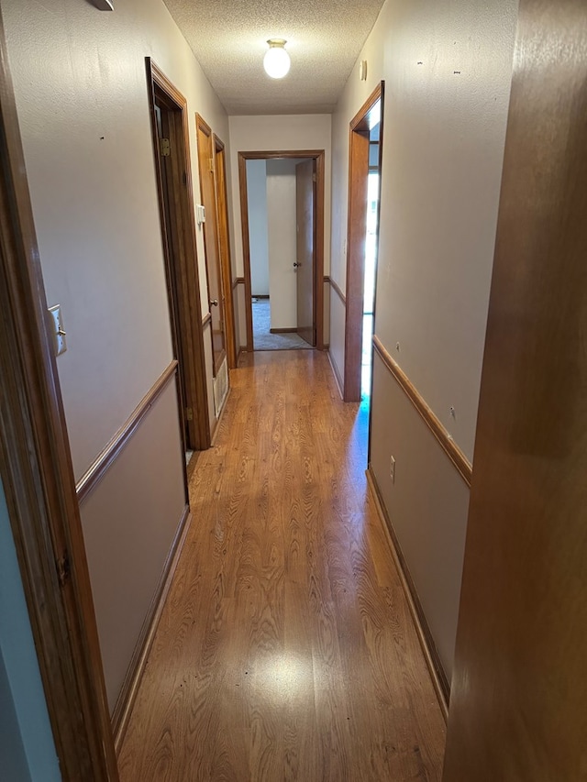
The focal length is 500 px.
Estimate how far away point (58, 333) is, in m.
1.163
